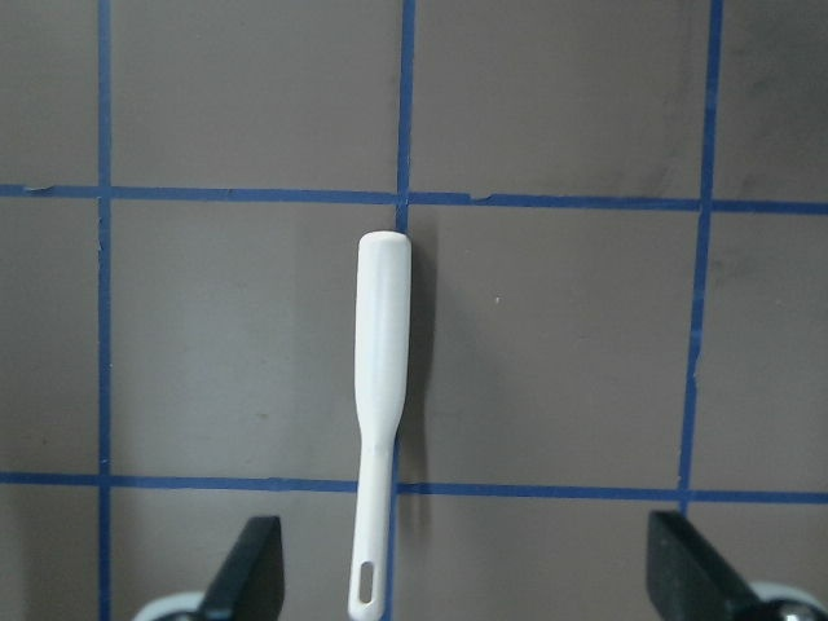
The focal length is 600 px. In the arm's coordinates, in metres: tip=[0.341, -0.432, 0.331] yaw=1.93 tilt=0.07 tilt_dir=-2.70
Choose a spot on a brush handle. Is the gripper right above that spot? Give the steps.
Brush handle: at (383, 272)
Spot straight below the gripper: (435, 373)
Error right in the picture ≈ -0.038 m
Error up in the picture ≈ 0.081 m
Picture right, in the arm's axes = (cos(yaw), sin(yaw)) = (cos(1.93), sin(1.93)) = (-0.352, 0.936)
Picture up, in the arm's axes = (-sin(yaw), cos(yaw)) = (-0.936, -0.352)
Move = error right · picture right + error up · picture up = -0.038 · (-0.352, 0.936) + 0.081 · (-0.936, -0.352) = (-0.062, -0.064) m
Goal = tip + move = (0.341, -0.432) + (-0.062, -0.064) = (0.279, -0.496) m
Distance to move = √((-0.062)² + (-0.064)²) = 0.089 m
Lined up (within 0.02 m)? 0.089 ≥ 0.02, so no
